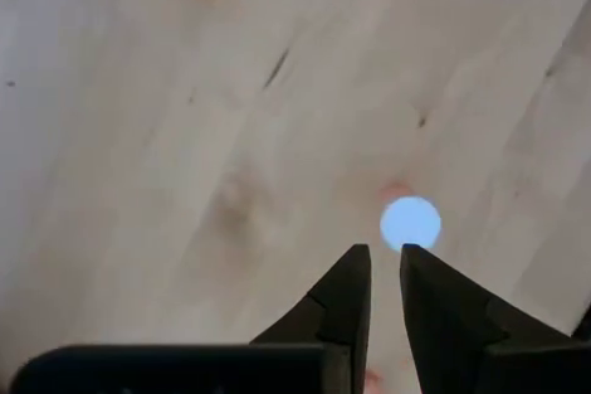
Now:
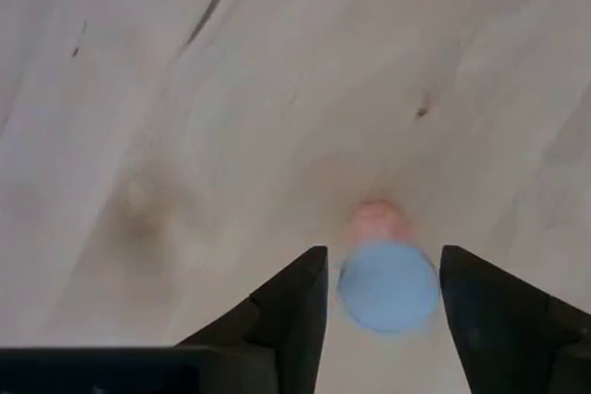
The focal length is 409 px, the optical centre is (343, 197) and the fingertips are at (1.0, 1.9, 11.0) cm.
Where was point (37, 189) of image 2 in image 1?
[163, 193]
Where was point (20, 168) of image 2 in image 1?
[152, 178]
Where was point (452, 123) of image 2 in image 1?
[441, 130]
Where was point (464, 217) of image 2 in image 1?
[454, 194]
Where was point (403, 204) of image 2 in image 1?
[413, 187]
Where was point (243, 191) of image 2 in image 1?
[303, 188]
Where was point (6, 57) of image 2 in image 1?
[145, 105]
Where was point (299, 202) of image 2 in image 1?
[342, 192]
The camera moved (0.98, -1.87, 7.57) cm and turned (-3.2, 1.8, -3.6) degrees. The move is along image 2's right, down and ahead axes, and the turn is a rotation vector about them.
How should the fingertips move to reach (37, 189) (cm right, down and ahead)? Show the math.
In image 1: (163, 193)
Lens distortion: small
Corrected for the turn = (163, 193) rotated by (3.2, -1.8, 3.6) degrees = (148, 158)
Disparity in x = 148 − 37 = 111 px
Pixels from centre = 148 − 343 = -195 px
Depth = (focal length × move right − pixels from centre × move ahead) / disparity = (409 × 0.98 − (-195) × 7.57) / 111 = (400.82 − (-1476.15)) / 111 = 1876.97 / 111 = 16.9 cm
Right of the camera ≈ -12.8 cm
Down from the camera ≈ -0.3 cm
From the fingertips = (right, down, depth) − fingertips = (-12.8, -0.3, 16.9) − (1.0, 1.9, 11.0) = (-13.8, -2.2, 5.9) cm
Between the fingers? no
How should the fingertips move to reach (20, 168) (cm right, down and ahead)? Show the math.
In image 1: (152, 178)
Lens distortion: small
Corrected for the turn = (152, 178) rotated by (3.2, -1.8, 3.6) degrees = (137, 142)
Disparity in x = 137 − 20 = 117 px
Pixels from centre = 137 − 343 = -206 px
Depth = (focal length × move right − pixels from centre × move ahead) / disparity = (409 × 0.98 − (-206) × 7.57) / 117 = (400.82 − (-1559.42)) / 117 = 1960.24 / 117 = 16.8 cm
Right of the camera ≈ -13.5 cm
Down from the camera ≈ -1.2 cm
From the fingertips = (right, down, depth) − fingertips = (-13.5, -1.2, 16.8) − (1.0, 1.9, 11.0) = (-14.5, -3.1, 5.8) cm
Between the fingers? no
